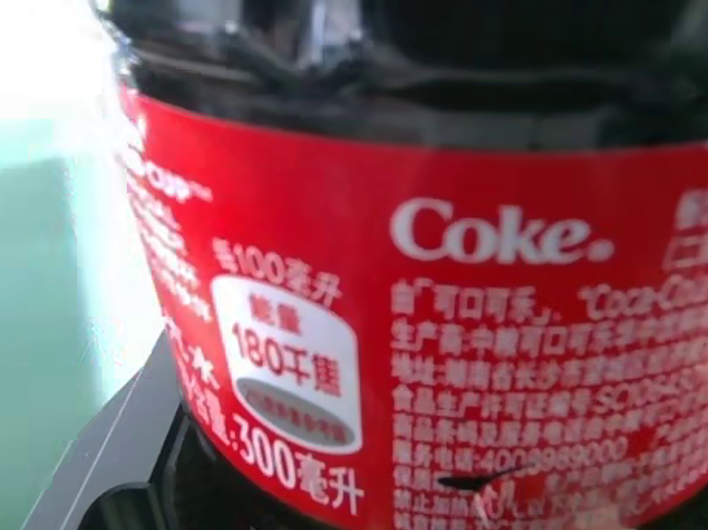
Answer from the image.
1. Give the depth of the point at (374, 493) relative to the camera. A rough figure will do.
2 inches
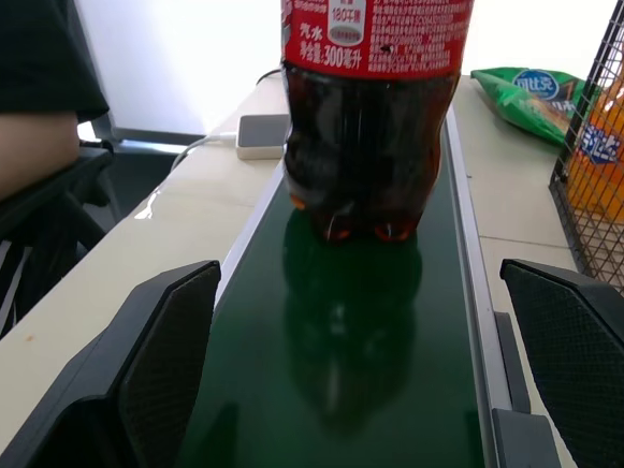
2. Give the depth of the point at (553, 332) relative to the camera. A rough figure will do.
3 inches
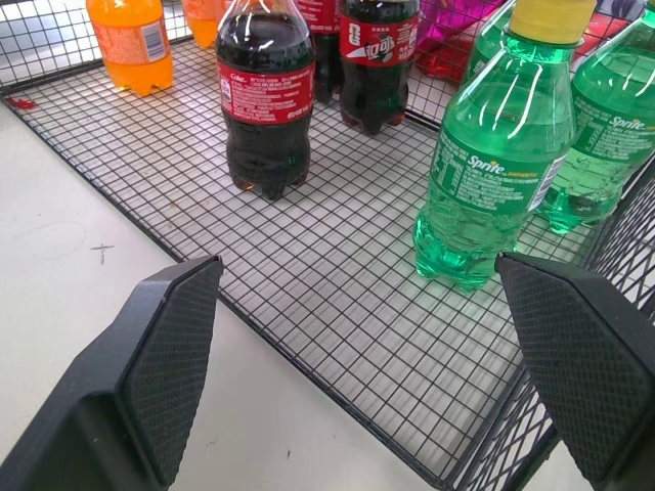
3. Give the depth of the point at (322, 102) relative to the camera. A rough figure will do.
16 inches
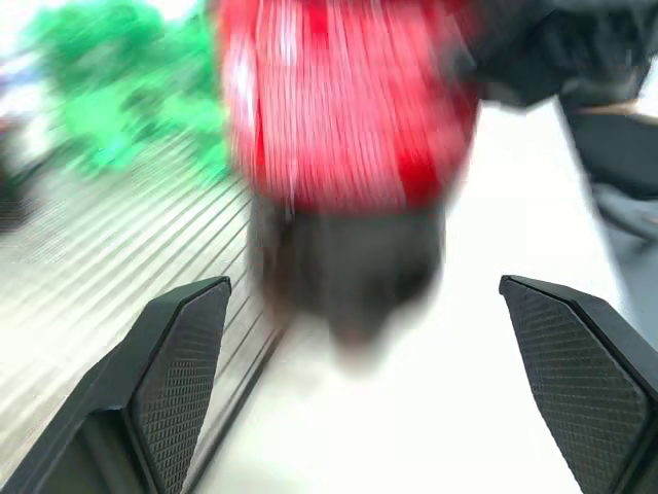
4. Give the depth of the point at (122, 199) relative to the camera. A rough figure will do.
12 inches
